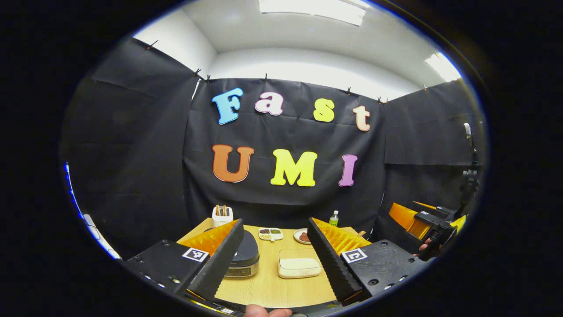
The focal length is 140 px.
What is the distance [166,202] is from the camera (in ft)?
2.230

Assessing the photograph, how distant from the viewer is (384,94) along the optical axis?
45.75 inches

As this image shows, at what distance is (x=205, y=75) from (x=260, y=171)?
3.659 feet

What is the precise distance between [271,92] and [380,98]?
1084 millimetres

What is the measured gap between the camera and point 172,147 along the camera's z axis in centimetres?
75.5

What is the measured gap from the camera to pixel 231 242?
3.77 inches

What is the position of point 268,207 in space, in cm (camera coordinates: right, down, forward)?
(-8.7, 38.3, 95.3)

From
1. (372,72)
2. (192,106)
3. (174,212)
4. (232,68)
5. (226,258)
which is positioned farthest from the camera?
(372,72)

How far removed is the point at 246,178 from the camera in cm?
95.9

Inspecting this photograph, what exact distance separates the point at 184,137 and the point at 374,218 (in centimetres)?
171.3

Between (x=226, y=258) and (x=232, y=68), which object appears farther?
(x=232, y=68)

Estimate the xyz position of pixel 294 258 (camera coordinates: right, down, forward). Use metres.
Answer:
(0.064, 0.513, 0.499)

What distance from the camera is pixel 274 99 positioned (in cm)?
99.8

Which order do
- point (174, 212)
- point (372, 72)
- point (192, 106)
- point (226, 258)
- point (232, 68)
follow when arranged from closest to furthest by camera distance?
point (226, 258)
point (174, 212)
point (192, 106)
point (232, 68)
point (372, 72)

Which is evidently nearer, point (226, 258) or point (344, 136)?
point (226, 258)

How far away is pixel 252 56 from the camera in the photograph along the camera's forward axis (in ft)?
3.786

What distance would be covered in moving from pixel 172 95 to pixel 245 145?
0.714 metres

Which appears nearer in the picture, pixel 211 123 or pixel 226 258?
pixel 226 258

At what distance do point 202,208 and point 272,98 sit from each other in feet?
3.625

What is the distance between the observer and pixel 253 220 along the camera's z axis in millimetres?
933

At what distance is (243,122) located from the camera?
0.976m

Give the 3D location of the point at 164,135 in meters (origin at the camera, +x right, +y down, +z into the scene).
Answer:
(-0.759, -0.187, 0.676)

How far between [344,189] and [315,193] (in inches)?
9.77
